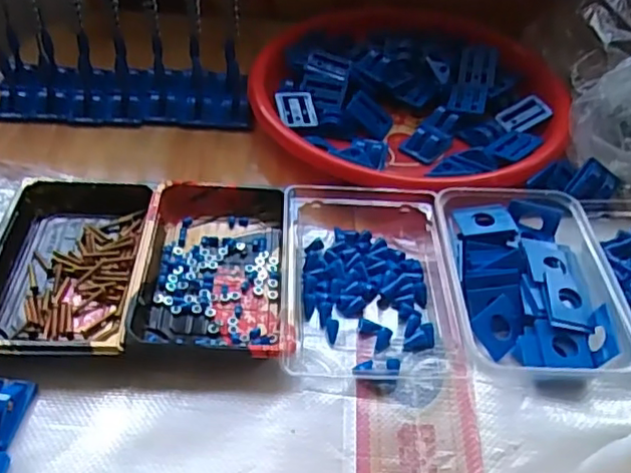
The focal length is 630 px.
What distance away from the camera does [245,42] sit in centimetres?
71.7

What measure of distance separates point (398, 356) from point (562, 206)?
0.19 m

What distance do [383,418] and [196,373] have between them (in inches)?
4.89

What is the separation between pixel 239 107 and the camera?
60.4 cm

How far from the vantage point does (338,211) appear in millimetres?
526

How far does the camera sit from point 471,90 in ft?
2.05

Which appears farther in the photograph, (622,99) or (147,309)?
(622,99)

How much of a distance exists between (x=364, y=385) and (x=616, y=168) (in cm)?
31.4

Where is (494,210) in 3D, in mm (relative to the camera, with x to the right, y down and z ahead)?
(140, -20, 491)

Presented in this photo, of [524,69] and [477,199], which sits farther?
[524,69]

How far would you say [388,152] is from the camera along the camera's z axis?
1.896 ft

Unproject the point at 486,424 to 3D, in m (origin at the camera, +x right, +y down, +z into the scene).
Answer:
(0.106, 0.117, 0.388)

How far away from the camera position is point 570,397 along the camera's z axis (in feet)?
1.35

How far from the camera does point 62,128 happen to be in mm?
602

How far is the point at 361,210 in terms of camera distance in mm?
528

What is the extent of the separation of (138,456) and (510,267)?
282 millimetres

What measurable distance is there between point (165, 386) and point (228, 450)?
0.209ft

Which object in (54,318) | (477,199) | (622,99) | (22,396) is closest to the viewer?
(22,396)

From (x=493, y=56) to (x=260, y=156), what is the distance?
0.27 metres

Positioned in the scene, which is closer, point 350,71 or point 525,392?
point 525,392

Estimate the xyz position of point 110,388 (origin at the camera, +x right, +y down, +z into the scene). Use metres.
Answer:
(-0.131, 0.097, 0.400)

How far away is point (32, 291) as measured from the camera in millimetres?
448

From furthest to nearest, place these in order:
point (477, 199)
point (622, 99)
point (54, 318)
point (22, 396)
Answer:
1. point (622, 99)
2. point (477, 199)
3. point (54, 318)
4. point (22, 396)
